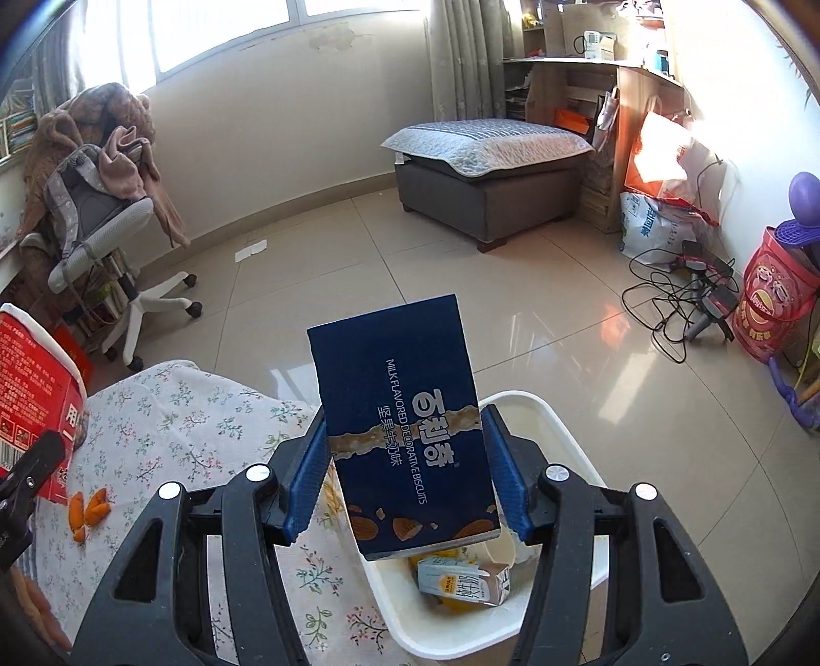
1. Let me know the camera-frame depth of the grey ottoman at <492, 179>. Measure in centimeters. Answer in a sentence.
Along the camera's viewing axis, the grey ottoman at <492, 179> is 84.5 centimeters out.
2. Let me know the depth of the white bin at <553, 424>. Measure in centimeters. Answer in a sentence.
Along the camera's viewing axis, the white bin at <553, 424> is 28.3 centimeters out.
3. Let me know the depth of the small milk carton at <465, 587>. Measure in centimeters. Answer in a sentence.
Along the camera's viewing axis, the small milk carton at <465, 587> is 29.1 centimeters out.
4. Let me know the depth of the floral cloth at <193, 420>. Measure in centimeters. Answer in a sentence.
Along the camera's viewing axis, the floral cloth at <193, 420> is 35.5 centimeters out.
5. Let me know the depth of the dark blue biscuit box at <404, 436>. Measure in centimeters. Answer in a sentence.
Along the camera's viewing axis, the dark blue biscuit box at <404, 436> is 10.0 centimeters out.
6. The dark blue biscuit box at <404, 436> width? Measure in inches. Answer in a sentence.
Measured across, the dark blue biscuit box at <404, 436> comes to 2.0 inches.
